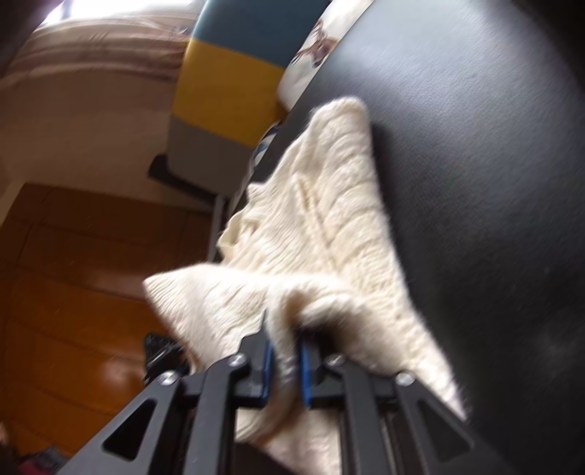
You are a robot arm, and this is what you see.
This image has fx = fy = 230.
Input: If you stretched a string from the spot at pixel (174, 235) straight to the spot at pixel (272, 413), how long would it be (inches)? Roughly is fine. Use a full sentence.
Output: The actual distance between the spot at pixel (174, 235) and the spot at pixel (272, 413) is close to 63 inches.
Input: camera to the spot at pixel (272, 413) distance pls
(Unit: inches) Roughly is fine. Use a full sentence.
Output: Measured from the camera, the spot at pixel (272, 413) is 3 inches away.
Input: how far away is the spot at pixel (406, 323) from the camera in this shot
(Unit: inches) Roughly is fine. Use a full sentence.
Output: From where the picture was taken, the spot at pixel (406, 323) is about 3 inches away.
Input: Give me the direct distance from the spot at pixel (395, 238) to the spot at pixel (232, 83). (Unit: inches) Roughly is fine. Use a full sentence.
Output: A string stretched from the spot at pixel (395, 238) to the spot at pixel (232, 83) would measure 32 inches.
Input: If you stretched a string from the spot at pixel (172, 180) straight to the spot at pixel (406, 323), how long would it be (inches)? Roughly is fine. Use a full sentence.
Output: distance from the spot at pixel (172, 180) to the spot at pixel (406, 323) is roughly 52 inches
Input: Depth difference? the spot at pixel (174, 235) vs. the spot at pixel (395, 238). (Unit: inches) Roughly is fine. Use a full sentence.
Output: The front-to-back separation from the spot at pixel (395, 238) back to the spot at pixel (174, 235) is 53 inches.
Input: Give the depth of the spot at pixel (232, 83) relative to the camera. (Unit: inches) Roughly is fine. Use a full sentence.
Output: The camera is separated from the spot at pixel (232, 83) by 24 inches.
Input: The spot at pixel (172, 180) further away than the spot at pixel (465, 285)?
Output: Yes.
